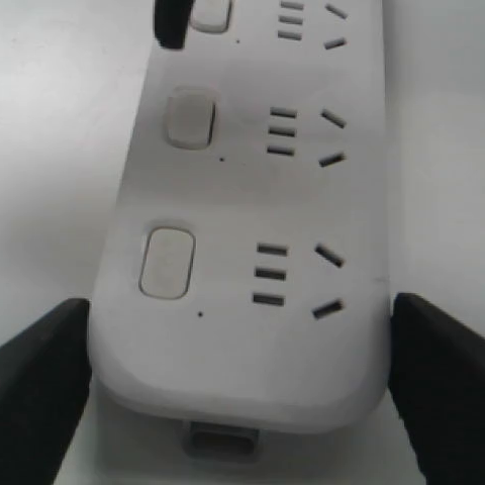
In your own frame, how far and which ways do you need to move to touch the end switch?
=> 0.018m left, then 0.021m up, then 0.005m forward.
